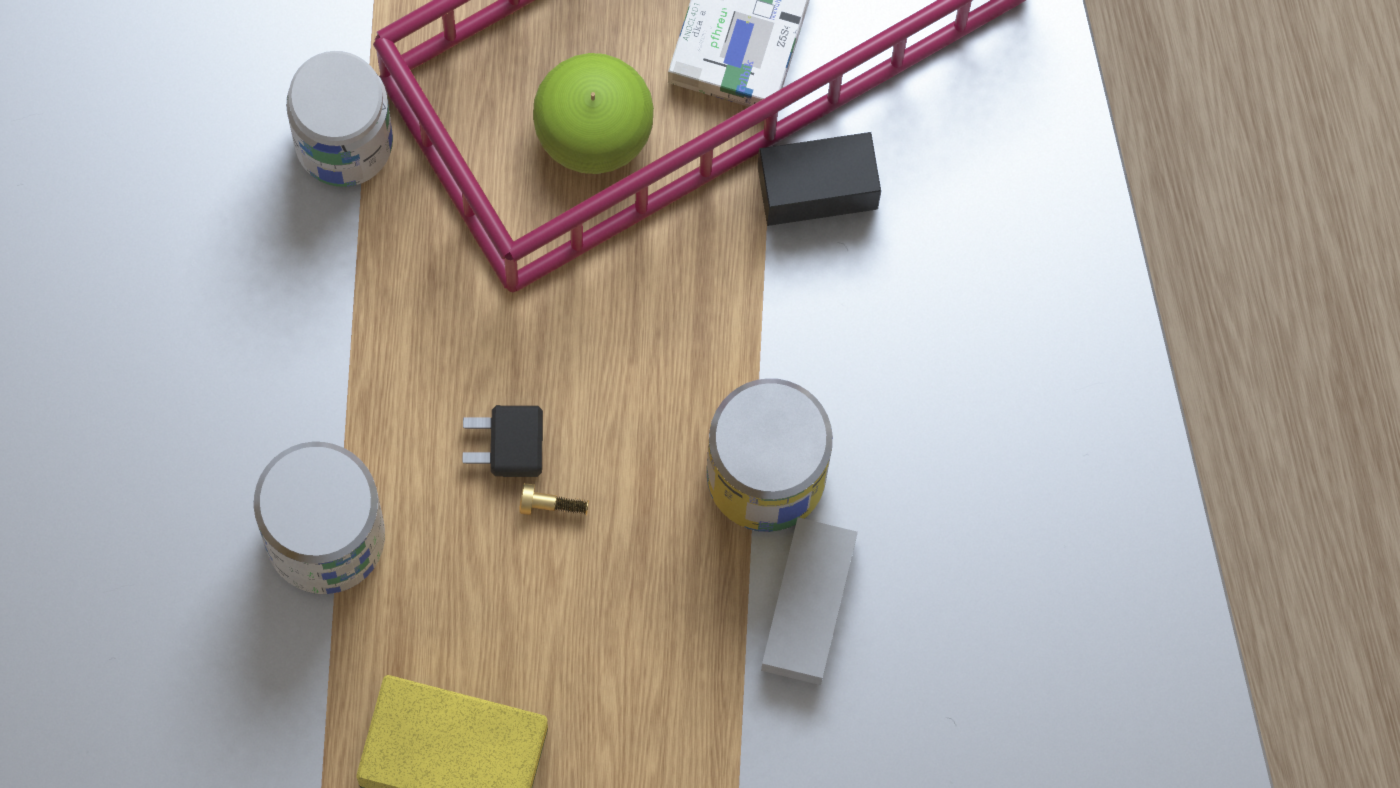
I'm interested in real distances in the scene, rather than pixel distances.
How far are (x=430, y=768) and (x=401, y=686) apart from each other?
5.3cm

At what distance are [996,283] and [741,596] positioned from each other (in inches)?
10.00

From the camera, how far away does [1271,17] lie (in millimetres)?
4381

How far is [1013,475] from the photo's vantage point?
3335 mm

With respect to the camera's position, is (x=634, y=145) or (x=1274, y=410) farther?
(x=1274, y=410)

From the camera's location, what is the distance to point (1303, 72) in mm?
4372

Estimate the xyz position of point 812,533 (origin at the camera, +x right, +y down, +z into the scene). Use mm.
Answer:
(69, 85, 3297)

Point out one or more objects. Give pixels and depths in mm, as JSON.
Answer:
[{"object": "jar", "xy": [339, 118], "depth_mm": 3266}, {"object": "bolt", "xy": [548, 502], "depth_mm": 3312}]

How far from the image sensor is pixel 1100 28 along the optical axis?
4.377 m

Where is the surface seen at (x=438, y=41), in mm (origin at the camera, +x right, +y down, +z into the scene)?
(-163, -220, 3375)

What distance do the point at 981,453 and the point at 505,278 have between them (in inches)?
12.35

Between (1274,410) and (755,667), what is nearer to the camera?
(755,667)

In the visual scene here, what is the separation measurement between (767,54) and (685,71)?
52mm

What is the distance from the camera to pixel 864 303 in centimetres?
335.7

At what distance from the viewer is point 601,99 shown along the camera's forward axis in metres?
3.311

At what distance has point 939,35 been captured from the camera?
11.091 ft

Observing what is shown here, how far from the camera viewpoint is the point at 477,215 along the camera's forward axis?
327.7 centimetres
